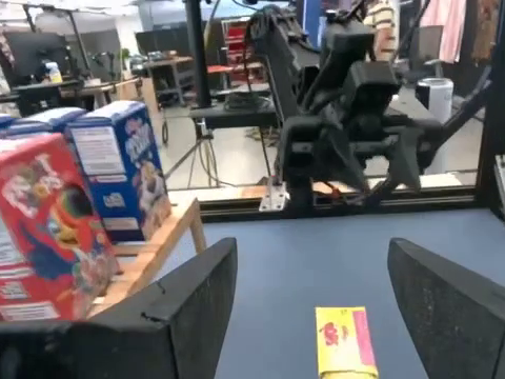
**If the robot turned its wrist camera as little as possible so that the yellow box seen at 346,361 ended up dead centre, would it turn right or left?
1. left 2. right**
2. right

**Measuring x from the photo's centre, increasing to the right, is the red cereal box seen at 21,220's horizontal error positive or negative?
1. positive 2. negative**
2. negative

